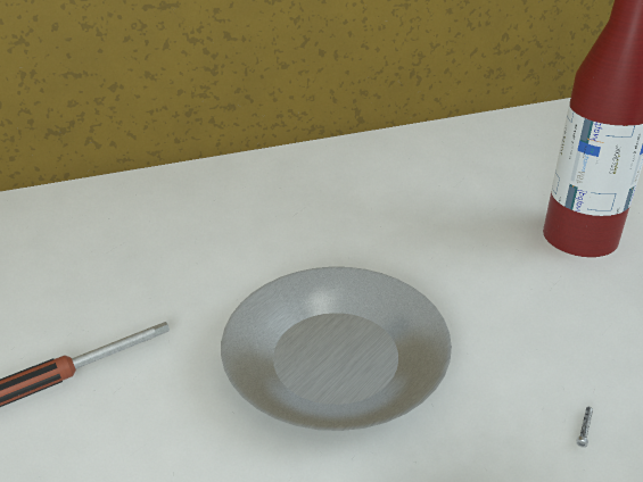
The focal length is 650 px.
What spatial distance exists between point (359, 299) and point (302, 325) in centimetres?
4.6

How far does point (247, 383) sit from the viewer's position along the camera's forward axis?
0.398m

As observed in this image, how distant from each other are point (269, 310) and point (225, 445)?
10.6cm

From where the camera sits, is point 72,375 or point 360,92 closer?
point 72,375

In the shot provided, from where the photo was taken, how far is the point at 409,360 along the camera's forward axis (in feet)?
1.388

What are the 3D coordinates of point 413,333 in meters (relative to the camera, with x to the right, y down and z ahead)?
(0.062, 0.063, 0.439)

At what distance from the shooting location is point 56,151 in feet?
2.428

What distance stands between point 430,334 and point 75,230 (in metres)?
0.331

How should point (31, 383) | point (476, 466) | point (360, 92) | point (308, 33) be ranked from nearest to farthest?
1. point (476, 466)
2. point (31, 383)
3. point (308, 33)
4. point (360, 92)

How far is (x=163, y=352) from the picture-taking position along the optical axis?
44.5 cm

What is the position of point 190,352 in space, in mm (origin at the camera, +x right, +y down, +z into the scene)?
(-90, 77, 445)

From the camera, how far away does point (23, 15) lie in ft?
2.139

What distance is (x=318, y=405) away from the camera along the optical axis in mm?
398

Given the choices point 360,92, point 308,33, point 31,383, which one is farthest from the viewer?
point 360,92

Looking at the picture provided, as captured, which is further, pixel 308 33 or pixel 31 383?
pixel 308 33

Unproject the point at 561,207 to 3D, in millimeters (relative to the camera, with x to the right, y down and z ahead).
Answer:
(189, -26, 511)

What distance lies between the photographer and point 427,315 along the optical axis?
0.443 meters

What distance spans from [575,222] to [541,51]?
0.433 m

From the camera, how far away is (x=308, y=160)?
663mm

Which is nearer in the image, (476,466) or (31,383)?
(476,466)

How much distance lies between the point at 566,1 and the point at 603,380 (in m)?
0.585

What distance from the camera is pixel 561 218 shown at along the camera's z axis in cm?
51.5

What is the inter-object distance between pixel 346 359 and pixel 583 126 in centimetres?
23.9
